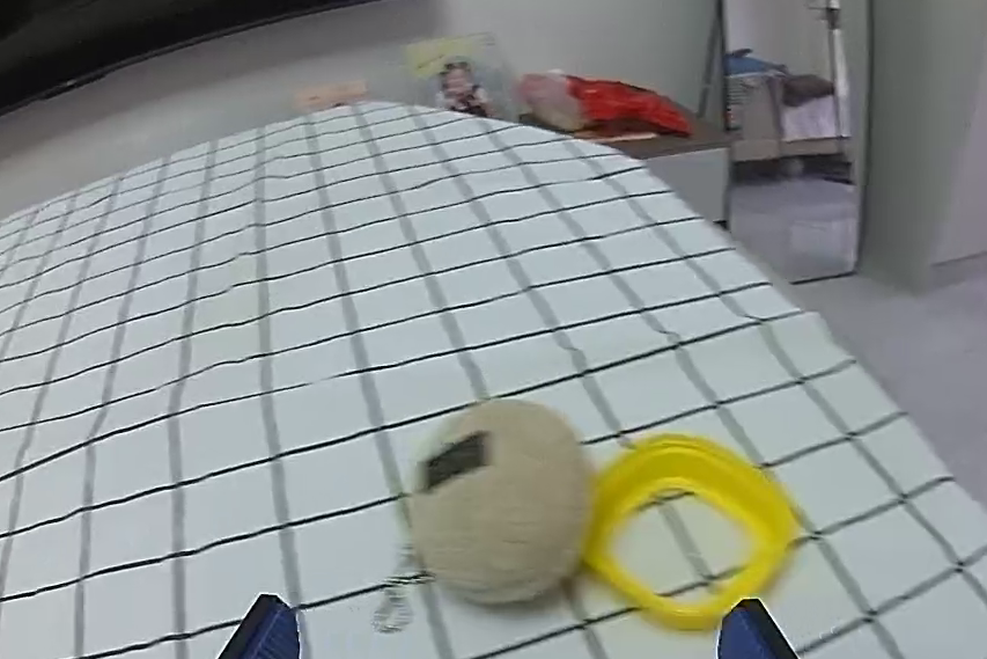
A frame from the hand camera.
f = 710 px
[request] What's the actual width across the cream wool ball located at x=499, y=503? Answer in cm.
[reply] 5.8 cm
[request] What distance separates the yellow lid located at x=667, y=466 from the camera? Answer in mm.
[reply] 268 mm
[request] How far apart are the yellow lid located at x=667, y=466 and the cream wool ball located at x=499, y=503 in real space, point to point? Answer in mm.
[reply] 84 mm
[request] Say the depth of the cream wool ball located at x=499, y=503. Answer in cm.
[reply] 21.3 cm
